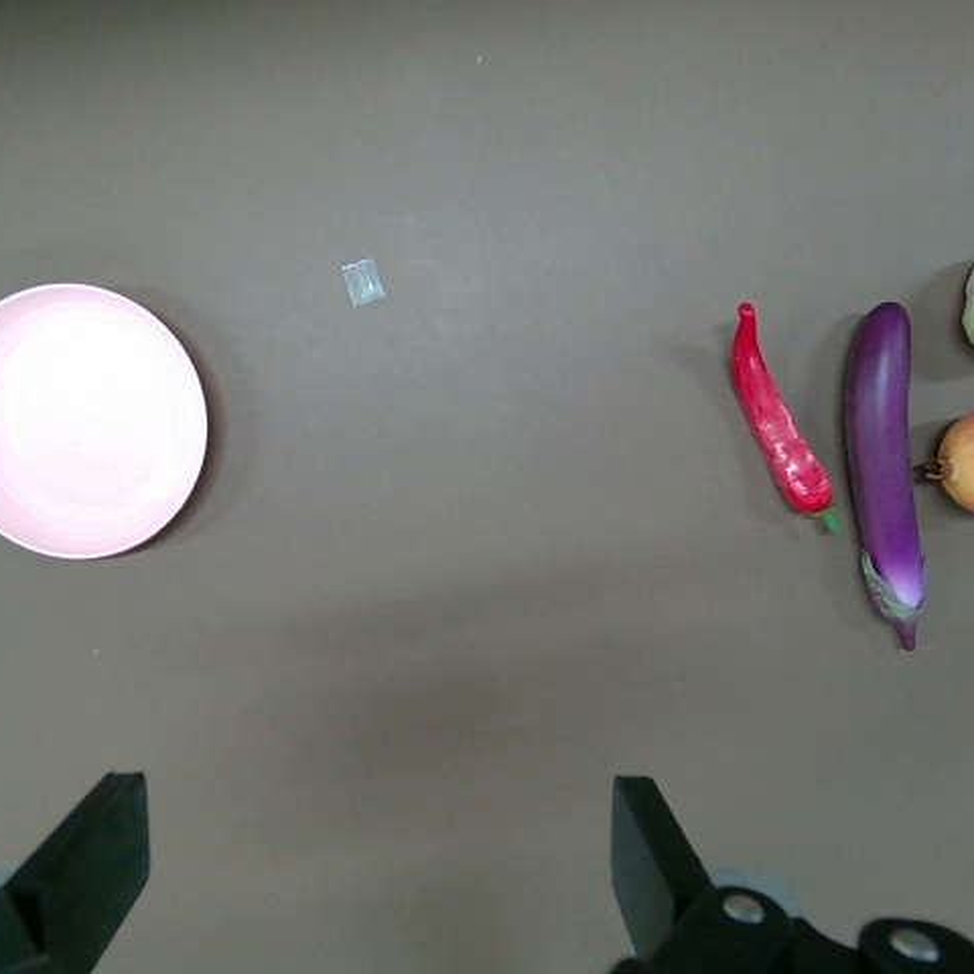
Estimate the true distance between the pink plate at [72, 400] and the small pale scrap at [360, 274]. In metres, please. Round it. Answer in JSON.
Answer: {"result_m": 0.23}
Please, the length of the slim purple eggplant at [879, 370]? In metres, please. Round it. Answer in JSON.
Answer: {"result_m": 0.22}
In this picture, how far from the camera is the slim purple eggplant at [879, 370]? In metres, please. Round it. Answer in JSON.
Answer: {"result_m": 0.53}
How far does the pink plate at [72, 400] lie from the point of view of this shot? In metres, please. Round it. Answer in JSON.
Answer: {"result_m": 0.58}
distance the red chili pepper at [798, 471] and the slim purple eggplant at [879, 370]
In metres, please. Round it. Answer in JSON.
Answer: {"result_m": 0.08}
